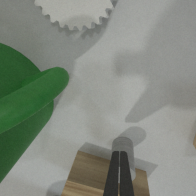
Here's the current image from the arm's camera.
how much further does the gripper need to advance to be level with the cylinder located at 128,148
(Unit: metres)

0.013 m

